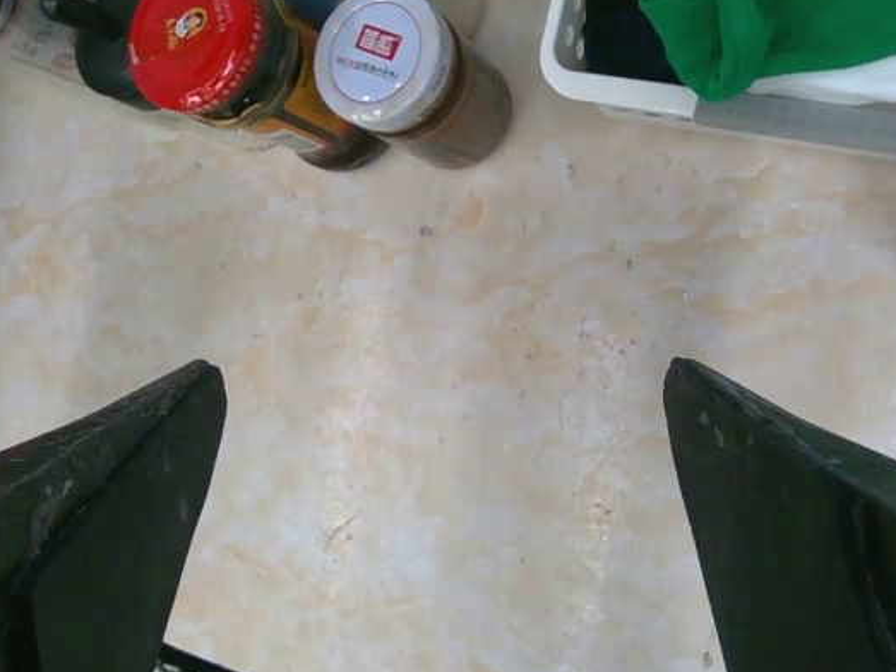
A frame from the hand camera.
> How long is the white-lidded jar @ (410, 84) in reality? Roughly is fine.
Maybe 4 in.
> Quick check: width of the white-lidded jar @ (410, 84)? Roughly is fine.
2 in or so.
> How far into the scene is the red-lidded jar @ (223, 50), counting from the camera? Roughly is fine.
It's 12 in away.
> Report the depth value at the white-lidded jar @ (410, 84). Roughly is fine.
Estimated at 12 in.
